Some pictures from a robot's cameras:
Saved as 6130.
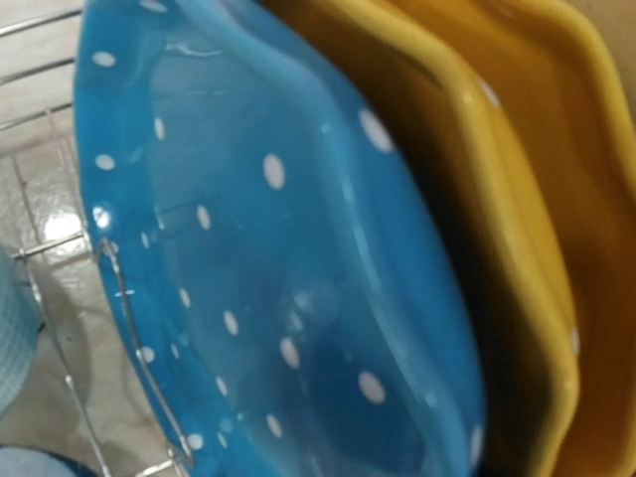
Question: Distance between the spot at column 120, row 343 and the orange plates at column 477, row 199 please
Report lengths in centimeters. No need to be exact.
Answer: 21

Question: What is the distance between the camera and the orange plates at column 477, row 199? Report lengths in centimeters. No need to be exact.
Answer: 7

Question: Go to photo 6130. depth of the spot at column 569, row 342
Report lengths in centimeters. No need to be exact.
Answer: 7

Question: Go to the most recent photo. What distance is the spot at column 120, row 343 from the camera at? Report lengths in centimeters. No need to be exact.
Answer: 23

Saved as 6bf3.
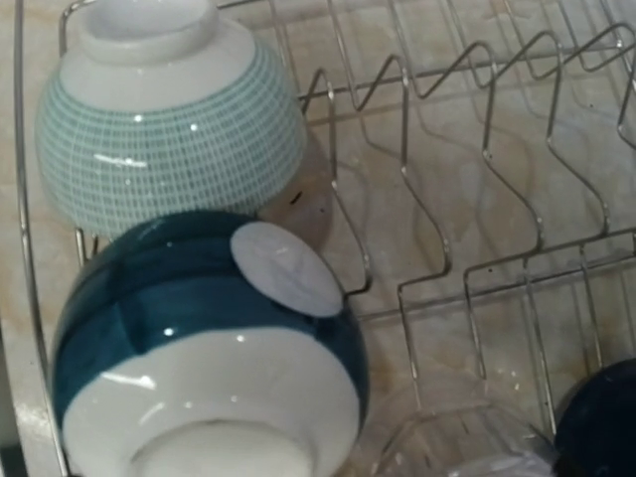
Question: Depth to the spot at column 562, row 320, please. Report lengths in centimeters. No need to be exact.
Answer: 25

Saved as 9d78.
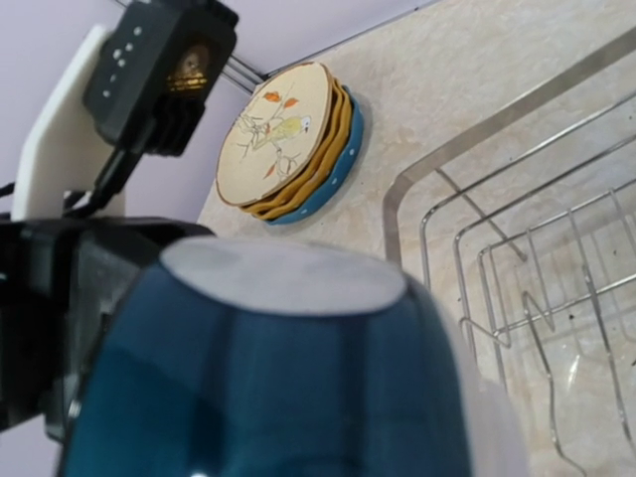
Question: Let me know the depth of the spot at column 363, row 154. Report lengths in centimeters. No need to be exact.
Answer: 56

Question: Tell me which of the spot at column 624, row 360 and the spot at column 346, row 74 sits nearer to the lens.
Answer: spot at column 624, row 360

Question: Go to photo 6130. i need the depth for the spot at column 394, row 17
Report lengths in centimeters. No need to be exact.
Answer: 8

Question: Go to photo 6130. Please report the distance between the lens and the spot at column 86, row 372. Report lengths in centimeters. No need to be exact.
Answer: 23

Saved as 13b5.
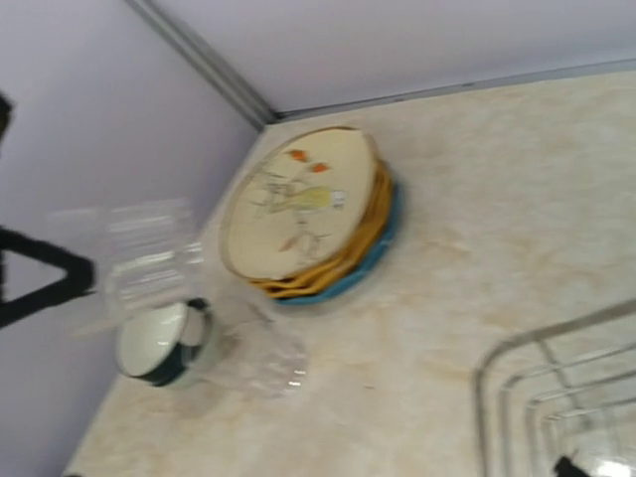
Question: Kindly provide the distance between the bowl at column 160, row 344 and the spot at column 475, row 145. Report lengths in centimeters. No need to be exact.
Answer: 39

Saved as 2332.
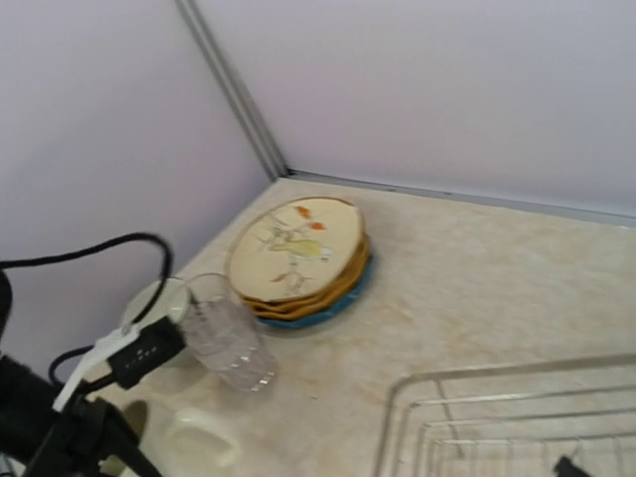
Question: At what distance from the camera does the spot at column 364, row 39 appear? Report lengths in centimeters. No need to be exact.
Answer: 68

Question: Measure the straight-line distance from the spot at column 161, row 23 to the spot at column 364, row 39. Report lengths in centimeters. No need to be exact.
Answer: 39

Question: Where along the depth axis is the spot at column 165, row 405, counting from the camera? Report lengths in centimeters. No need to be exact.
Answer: 64

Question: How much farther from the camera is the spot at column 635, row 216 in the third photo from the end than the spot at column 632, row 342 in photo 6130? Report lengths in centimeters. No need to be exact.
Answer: 19

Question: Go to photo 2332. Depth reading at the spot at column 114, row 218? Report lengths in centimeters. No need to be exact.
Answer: 84

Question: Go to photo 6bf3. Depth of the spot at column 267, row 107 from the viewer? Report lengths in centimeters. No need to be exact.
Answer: 17

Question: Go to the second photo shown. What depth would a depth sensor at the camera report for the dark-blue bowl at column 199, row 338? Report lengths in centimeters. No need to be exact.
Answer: 13

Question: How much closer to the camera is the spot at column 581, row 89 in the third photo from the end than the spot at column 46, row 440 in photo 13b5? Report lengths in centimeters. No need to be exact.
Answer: 30

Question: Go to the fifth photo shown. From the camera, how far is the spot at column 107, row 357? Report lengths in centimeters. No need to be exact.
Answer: 32

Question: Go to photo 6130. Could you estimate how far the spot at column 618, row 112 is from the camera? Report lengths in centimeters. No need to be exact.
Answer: 9

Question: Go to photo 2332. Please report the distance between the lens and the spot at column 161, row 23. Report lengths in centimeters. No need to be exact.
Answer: 84

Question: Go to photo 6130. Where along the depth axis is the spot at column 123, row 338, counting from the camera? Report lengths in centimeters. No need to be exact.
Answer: 22

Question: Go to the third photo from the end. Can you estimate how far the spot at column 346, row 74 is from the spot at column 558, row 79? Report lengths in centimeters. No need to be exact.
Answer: 46

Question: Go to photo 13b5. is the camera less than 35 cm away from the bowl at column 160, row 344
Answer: No

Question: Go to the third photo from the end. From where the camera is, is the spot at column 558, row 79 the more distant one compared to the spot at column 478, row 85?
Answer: No

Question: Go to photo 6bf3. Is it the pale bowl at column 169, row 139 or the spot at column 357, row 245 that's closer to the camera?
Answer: pale bowl at column 169, row 139

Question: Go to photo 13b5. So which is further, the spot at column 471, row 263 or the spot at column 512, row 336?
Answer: spot at column 471, row 263

